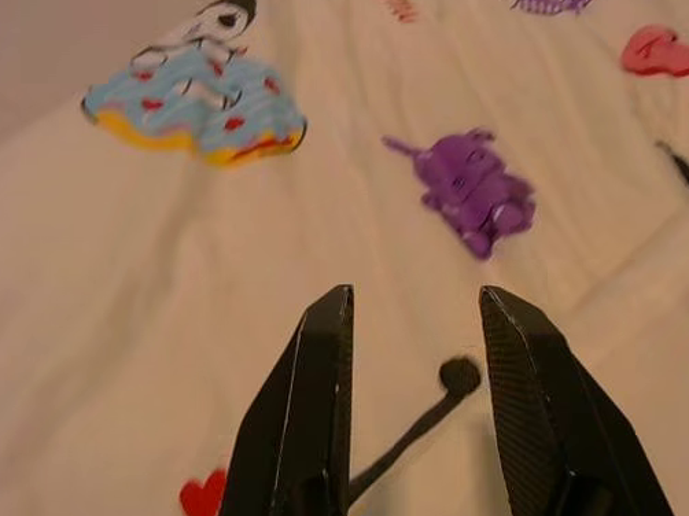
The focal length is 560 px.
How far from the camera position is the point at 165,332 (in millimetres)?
259

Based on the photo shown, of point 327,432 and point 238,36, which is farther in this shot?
point 238,36

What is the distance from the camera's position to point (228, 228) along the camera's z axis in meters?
0.307

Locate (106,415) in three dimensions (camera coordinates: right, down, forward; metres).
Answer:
(-0.095, 0.063, 0.233)

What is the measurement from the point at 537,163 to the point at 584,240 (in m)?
0.074

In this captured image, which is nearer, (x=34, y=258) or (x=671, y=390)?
(x=671, y=390)

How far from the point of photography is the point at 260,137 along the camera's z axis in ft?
1.182

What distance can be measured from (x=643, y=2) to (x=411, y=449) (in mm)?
554

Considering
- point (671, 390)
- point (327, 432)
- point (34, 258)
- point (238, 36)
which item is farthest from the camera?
point (238, 36)

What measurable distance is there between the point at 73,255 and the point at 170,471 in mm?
119

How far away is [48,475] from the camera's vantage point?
218 millimetres

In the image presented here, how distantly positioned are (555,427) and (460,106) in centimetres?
37.0

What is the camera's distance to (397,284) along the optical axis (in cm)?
28.4

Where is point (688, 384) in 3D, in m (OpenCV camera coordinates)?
(0.113, 0.042, 0.182)

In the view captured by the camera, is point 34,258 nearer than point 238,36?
Yes

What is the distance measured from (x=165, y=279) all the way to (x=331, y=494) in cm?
22.4

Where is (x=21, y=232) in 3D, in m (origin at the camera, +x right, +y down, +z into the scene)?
(-0.158, -0.013, 0.282)

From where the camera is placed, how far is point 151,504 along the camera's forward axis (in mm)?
214

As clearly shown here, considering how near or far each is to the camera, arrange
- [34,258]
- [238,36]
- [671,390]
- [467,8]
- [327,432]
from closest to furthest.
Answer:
[327,432] < [671,390] < [34,258] < [238,36] < [467,8]

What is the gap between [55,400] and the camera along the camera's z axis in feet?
0.766

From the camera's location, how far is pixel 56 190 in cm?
30.2

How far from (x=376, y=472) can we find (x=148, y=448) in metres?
0.089

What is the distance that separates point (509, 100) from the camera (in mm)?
420
